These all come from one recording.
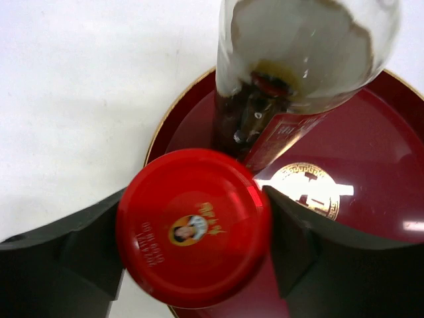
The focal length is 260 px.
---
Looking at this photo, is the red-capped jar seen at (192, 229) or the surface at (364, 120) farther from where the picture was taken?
surface at (364, 120)
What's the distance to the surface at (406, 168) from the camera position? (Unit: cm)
25.6
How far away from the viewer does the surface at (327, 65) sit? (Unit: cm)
9.1
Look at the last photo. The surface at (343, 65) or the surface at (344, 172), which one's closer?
surface at (343, 65)
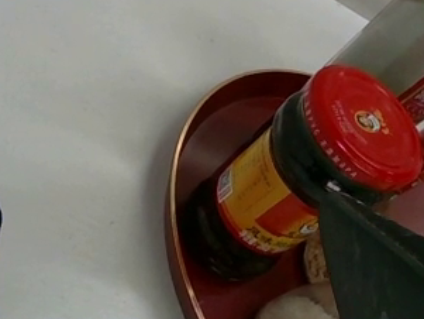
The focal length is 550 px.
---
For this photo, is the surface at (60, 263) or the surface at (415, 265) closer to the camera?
surface at (415, 265)
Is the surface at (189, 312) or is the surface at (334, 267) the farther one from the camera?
surface at (189, 312)
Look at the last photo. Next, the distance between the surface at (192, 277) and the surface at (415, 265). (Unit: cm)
24.1
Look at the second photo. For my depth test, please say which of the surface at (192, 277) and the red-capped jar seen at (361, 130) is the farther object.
surface at (192, 277)
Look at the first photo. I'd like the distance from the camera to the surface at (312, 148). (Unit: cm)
25.8
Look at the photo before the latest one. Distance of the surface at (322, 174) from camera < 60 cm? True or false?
true
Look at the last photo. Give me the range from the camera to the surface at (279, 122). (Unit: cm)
26.8
